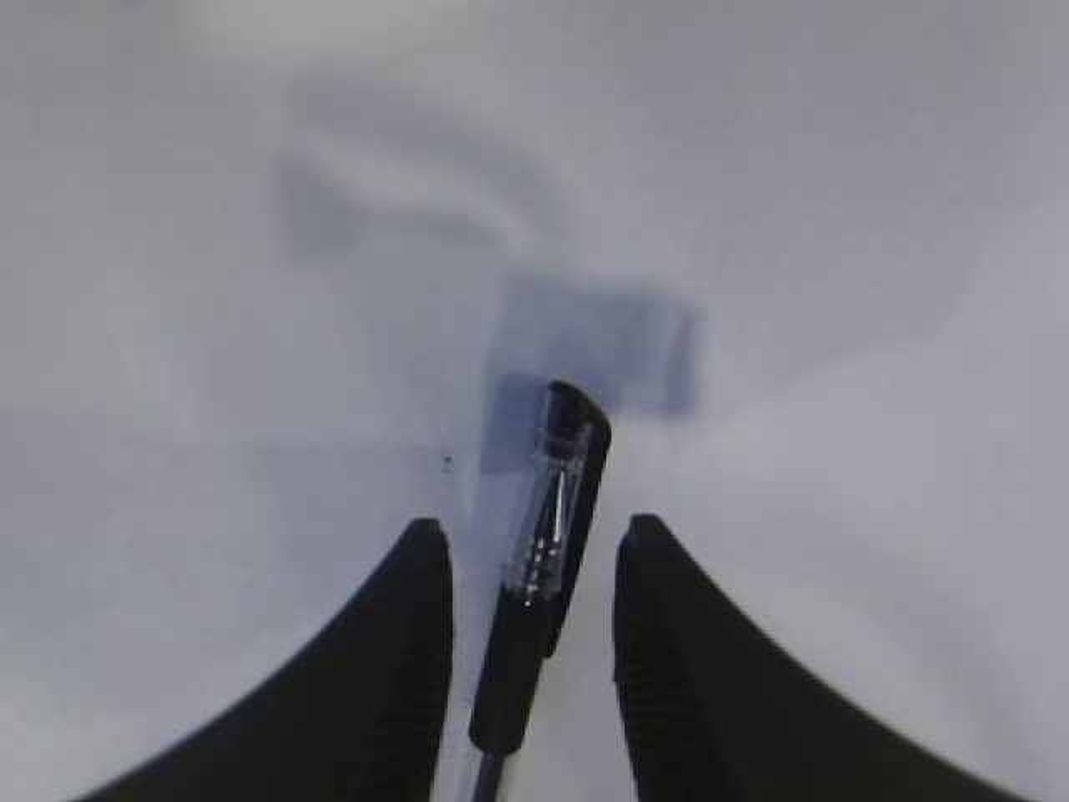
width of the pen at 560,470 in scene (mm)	12
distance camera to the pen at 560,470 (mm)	135
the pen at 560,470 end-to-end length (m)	0.067
